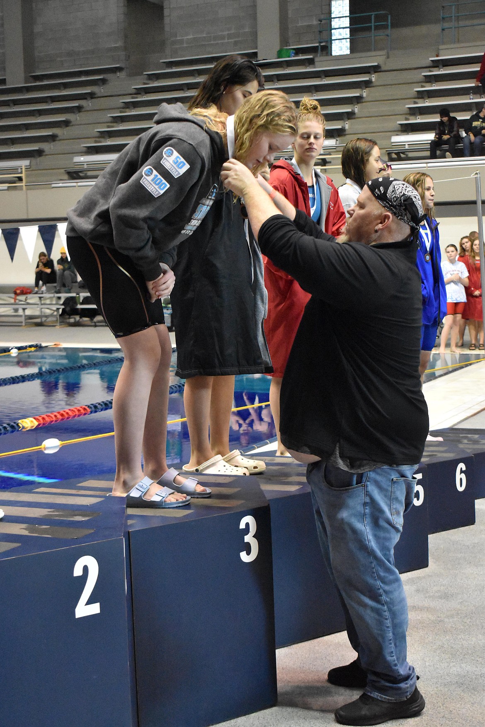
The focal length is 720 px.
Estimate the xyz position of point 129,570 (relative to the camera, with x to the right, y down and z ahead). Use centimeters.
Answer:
(-25, 46, 161)

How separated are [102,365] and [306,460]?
6665mm

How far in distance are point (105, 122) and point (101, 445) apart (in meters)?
15.4

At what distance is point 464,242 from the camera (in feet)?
32.1

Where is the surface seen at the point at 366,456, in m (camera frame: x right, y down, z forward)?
(0.29, 0.22, 1.68)

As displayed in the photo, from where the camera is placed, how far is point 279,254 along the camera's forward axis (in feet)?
5.46

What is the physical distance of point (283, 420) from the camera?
1.80 m

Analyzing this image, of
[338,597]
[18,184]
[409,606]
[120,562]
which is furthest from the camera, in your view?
[18,184]

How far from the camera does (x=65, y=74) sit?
20.3m

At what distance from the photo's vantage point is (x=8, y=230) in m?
14.4

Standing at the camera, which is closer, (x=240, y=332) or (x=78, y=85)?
(x=240, y=332)

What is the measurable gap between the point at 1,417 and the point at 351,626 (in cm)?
415

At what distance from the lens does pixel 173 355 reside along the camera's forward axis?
9195 millimetres

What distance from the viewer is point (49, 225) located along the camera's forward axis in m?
13.9

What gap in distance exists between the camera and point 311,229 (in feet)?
6.86

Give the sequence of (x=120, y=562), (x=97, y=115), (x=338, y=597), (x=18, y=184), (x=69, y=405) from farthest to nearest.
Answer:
(x=97, y=115) → (x=18, y=184) → (x=69, y=405) → (x=338, y=597) → (x=120, y=562)

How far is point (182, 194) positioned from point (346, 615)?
117cm

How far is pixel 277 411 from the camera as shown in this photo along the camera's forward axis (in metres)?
3.14

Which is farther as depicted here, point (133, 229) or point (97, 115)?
point (97, 115)

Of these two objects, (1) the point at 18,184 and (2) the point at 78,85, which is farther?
(2) the point at 78,85

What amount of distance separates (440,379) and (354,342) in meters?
5.42

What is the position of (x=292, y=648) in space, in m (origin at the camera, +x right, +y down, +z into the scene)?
(0.15, 0.84, 2.13)

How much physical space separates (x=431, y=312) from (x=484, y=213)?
8169 mm
